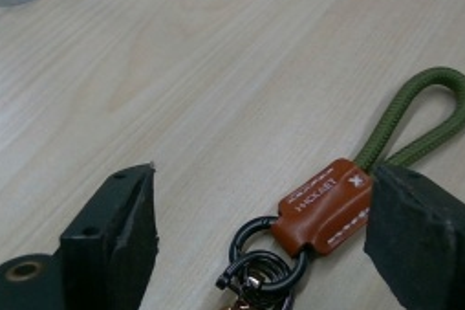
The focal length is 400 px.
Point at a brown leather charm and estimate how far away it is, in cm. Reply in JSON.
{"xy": [323, 210], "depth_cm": 13.4}
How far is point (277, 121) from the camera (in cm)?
17.1
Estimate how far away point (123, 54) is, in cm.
20.5
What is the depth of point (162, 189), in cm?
16.0
